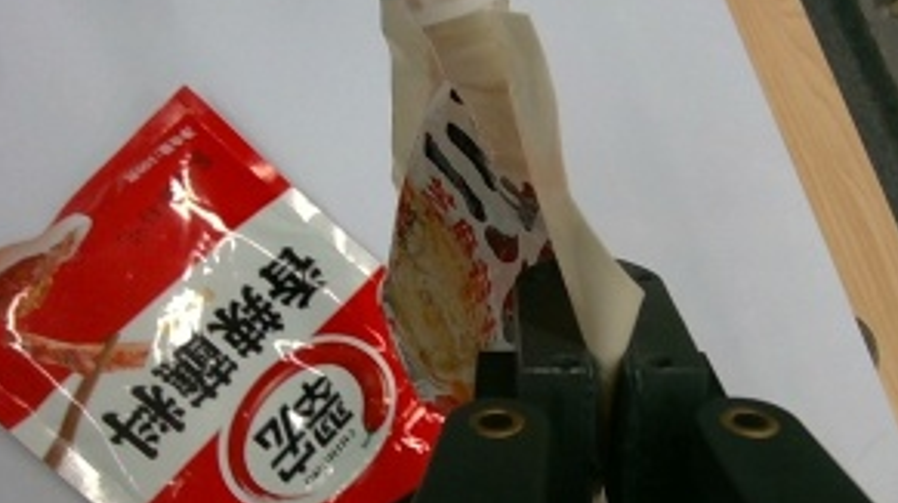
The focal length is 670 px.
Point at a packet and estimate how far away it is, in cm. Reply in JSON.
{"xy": [162, 337], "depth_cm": 28.5}
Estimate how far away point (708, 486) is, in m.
0.067
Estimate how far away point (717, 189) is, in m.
0.409
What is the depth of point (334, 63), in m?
0.353
